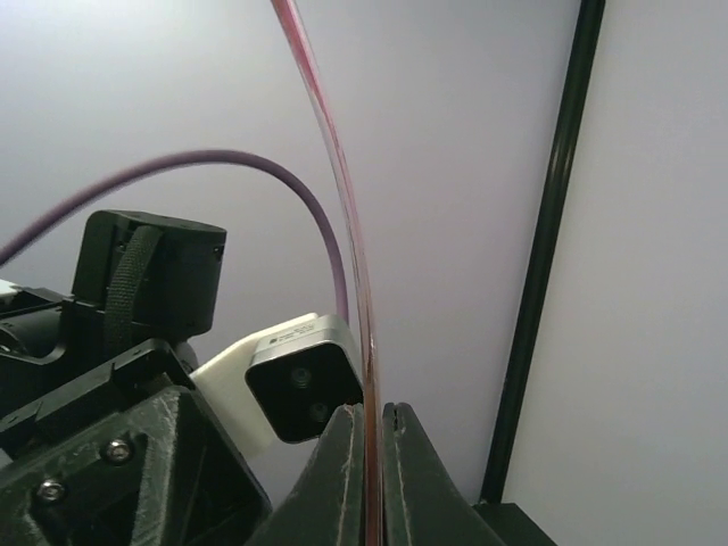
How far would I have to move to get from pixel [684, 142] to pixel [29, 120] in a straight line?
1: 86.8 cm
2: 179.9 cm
1
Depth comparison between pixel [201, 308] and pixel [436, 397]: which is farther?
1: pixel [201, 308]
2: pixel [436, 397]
2
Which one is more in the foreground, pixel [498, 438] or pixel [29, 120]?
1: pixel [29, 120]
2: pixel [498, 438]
1
